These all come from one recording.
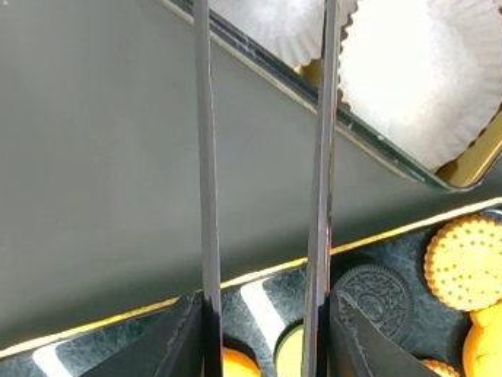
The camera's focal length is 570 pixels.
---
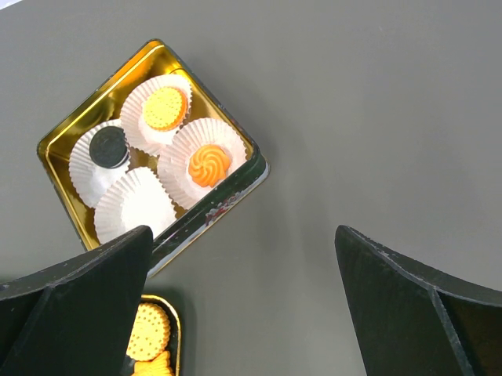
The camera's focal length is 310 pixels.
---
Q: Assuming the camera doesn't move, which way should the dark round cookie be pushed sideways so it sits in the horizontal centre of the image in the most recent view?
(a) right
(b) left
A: a
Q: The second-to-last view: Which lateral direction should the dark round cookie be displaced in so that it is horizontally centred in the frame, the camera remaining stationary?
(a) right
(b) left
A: b
